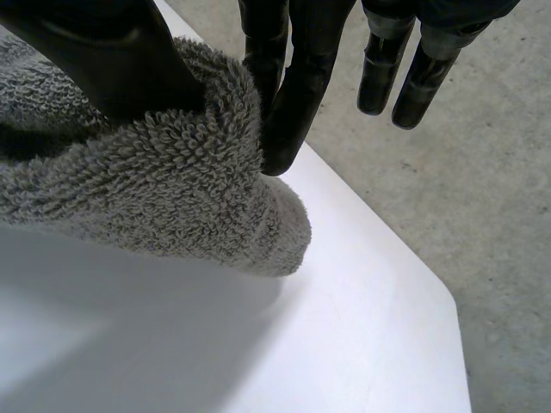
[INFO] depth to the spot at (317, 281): 13.1 inches
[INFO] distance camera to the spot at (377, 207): 26.7 inches
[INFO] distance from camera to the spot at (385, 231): 25.0 inches
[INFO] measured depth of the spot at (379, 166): 26.1 inches
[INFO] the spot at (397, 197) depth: 25.9 inches
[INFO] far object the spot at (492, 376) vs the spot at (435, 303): the spot at (492, 376)
